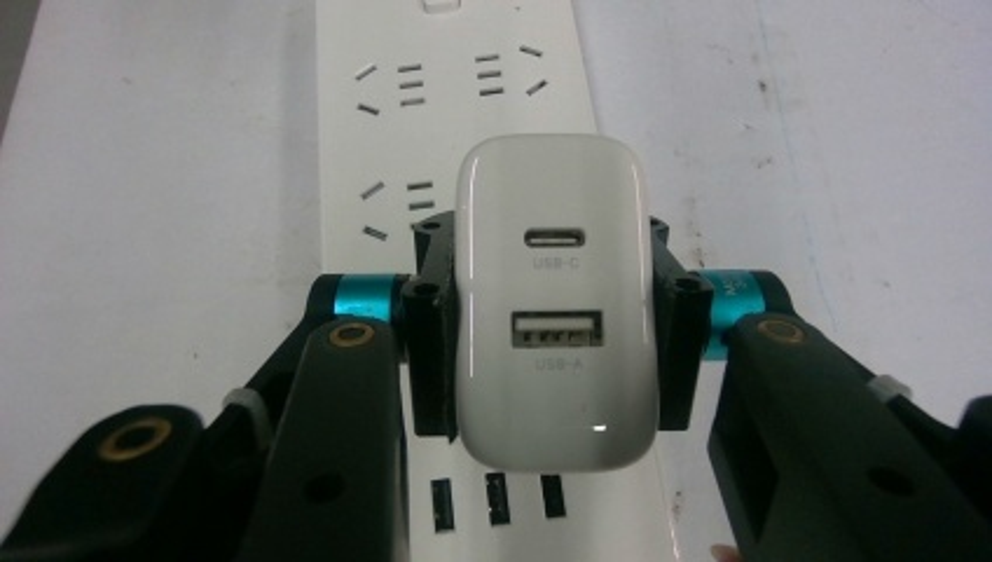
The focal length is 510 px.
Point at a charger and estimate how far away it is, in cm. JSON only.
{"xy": [555, 371], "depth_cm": 8.9}
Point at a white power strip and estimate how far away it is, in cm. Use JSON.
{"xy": [450, 73], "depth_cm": 16.2}
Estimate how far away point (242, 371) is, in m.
0.168
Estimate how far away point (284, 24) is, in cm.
20.6
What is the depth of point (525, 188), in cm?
9.6
